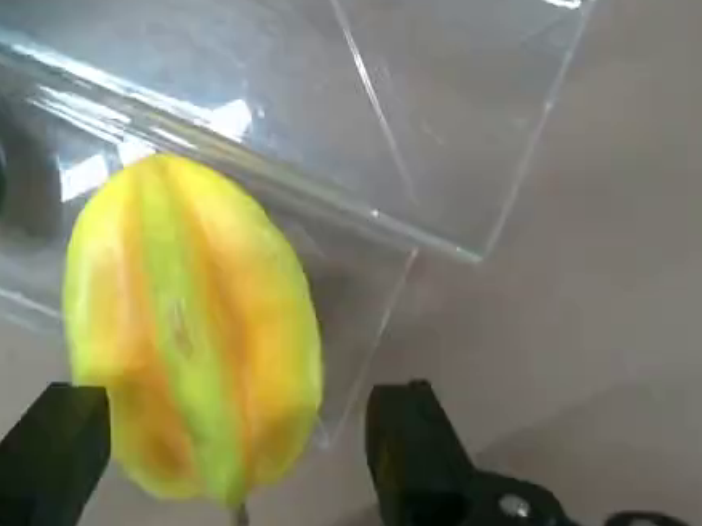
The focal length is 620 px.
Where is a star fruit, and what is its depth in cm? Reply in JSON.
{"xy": [189, 324], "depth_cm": 15.8}
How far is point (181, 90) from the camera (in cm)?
24.7
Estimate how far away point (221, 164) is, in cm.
24.8
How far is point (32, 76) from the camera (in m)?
0.244
